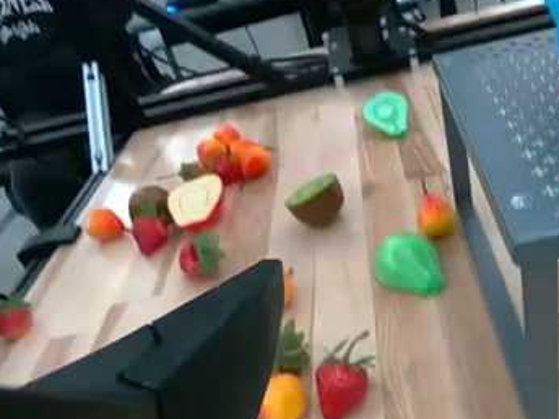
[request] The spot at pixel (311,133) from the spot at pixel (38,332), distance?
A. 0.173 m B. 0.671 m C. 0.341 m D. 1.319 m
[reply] C. 0.341 m
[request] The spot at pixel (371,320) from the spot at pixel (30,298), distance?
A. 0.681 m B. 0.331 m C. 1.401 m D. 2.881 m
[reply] B. 0.331 m
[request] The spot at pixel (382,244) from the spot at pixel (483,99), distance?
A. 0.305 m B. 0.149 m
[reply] B. 0.149 m
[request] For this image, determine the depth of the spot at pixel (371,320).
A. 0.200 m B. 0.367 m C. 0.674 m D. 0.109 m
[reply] B. 0.367 m
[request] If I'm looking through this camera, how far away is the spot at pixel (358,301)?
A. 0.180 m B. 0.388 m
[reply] B. 0.388 m
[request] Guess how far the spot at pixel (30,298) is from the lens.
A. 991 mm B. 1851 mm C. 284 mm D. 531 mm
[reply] D. 531 mm
